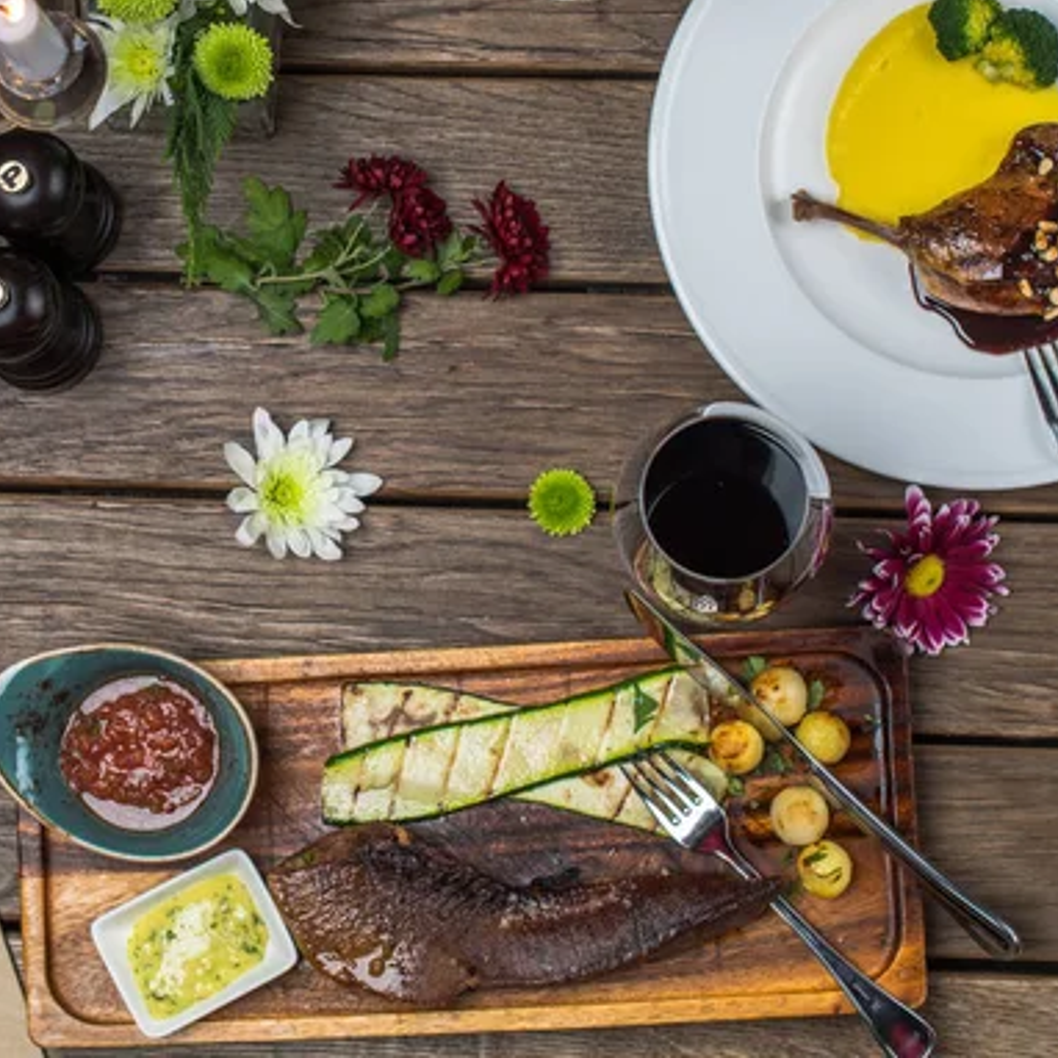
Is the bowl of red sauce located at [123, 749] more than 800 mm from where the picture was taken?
Yes.

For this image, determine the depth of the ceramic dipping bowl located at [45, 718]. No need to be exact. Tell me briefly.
I'd estimate 1077 mm.

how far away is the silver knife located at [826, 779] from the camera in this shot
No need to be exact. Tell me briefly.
Depth: 1038 mm.

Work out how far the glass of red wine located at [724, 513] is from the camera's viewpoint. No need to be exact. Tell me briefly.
The camera is 1021 mm from the glass of red wine located at [724, 513].

